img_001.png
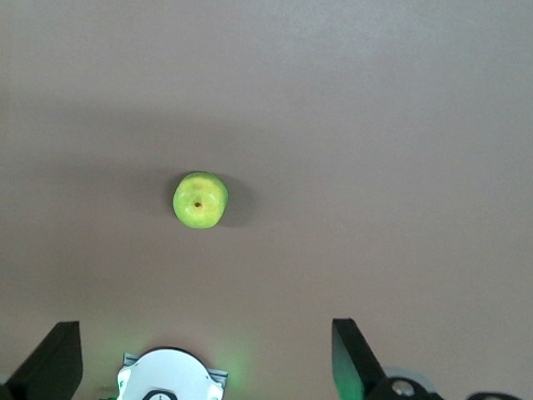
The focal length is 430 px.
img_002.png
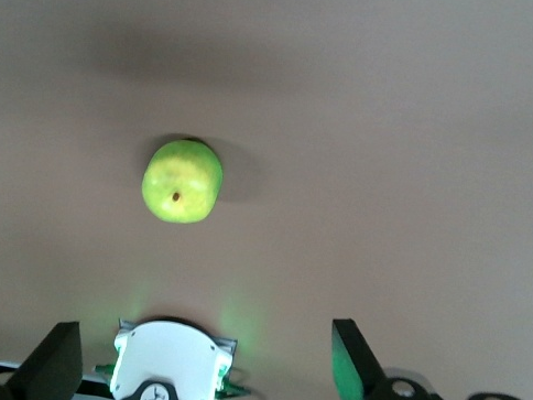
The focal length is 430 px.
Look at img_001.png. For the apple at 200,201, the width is 7.7 centimeters.
